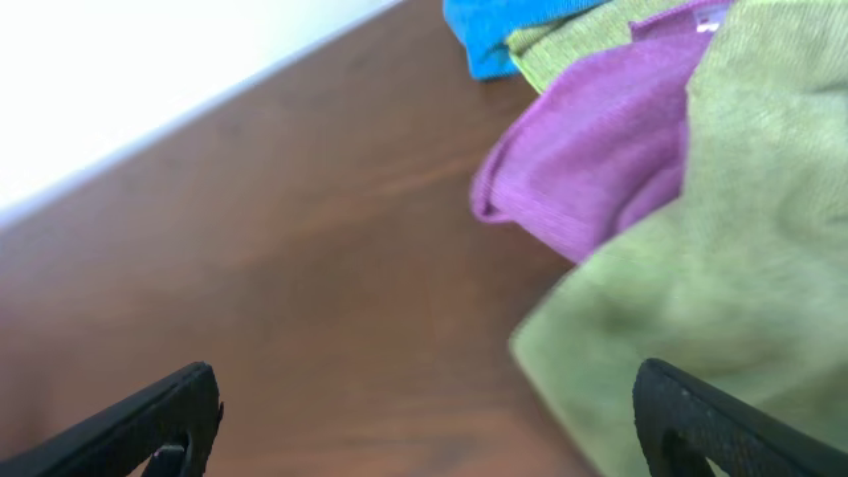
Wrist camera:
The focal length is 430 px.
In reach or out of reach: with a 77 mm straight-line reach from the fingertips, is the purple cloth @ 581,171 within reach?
no

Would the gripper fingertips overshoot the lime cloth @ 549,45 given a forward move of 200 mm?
no

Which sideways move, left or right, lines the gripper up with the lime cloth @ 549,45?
right

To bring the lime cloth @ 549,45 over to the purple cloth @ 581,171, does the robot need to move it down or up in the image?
down

